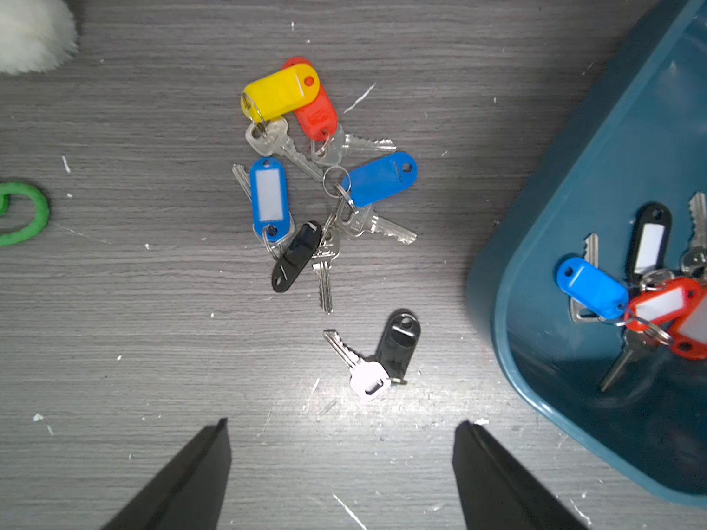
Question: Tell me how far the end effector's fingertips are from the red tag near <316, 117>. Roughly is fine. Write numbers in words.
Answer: sixteen centimetres

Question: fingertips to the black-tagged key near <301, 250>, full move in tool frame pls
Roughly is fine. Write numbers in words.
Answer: left by two centimetres / up by one centimetre / forward by eleven centimetres

